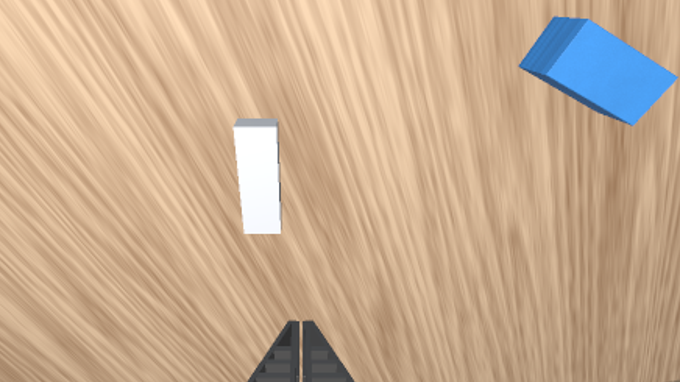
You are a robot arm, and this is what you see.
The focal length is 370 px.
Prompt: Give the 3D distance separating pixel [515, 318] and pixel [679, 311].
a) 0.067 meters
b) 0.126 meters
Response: b) 0.126 meters

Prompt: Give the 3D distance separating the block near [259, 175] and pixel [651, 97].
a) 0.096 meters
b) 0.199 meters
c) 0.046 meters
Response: b) 0.199 meters

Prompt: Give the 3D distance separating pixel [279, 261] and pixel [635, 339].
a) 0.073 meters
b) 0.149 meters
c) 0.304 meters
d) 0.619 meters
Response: c) 0.304 meters

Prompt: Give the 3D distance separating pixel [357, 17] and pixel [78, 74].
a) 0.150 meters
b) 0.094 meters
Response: a) 0.150 meters

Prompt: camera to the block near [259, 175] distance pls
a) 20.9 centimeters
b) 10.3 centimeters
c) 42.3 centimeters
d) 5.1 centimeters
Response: a) 20.9 centimeters

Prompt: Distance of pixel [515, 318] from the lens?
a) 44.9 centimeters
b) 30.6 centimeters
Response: b) 30.6 centimeters

